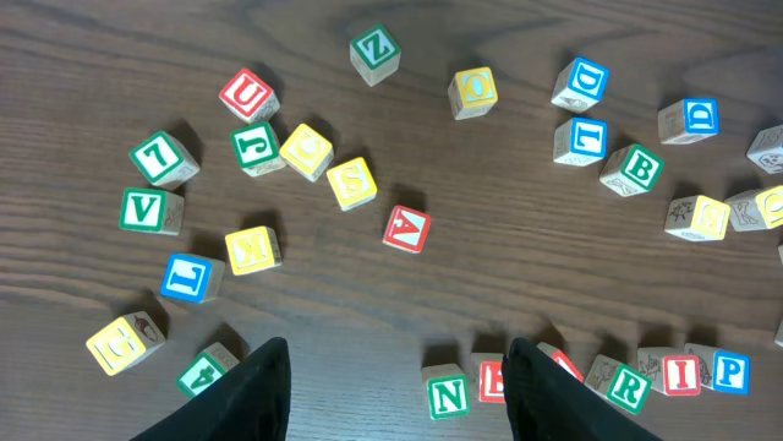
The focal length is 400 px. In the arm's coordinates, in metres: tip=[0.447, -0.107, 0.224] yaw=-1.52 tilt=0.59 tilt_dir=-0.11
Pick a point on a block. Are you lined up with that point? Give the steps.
Block: at (126, 342)
Where the gripper would land: (361, 298)
Gap right in the picture ≈ -0.164 m
Gap up in the picture ≈ -0.030 m
Picture right, in the arm's axes = (cos(yaw), sin(yaw)) = (cos(-1.52), sin(-1.52)) = (0.051, -0.999)
Picture up, in the arm's axes = (-sin(yaw), cos(yaw)) = (0.999, 0.051)
Move = gap right × picture right + gap up × picture up = -0.164 × (0.051, -0.999) + (-0.030) × (0.999, 0.051) = (-0.038, 0.162) m
New position = tip + move = (0.447, -0.107) + (-0.038, 0.162) = (0.409, 0.055) m
Distance to move = √((-0.038)² + 0.162²) = 0.166 m
Lined up (within 0.02 m)? 0.166 ≥ 0.02, so no
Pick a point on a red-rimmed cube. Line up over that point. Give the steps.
Red-rimmed cube: at (248, 97)
Where the gripper would land: (361, 298)
Gap right in the picture ≈ -0.090 m
Gap up in the picture ≈ 0.150 m
Picture right, in the arm's axes = (cos(yaw), sin(yaw)) = (cos(-1.52), sin(-1.52)) = (0.051, -0.999)
Picture up, in the arm's axes = (-sin(yaw), cos(yaw)) = (0.999, 0.051)
Move = gap right × picture right + gap up × picture up = -0.090 × (0.051, -0.999) + 0.150 × (0.999, 0.051) = (0.145, 0.098) m
New position = tip + move = (0.447, -0.107) + (0.145, 0.098) = (0.592, -0.009) m
Distance to move = √(0.145² + 0.098²) = 0.175 m
Already lined up (within 0.02 m)? 0.175 ≥ 0.02, so no
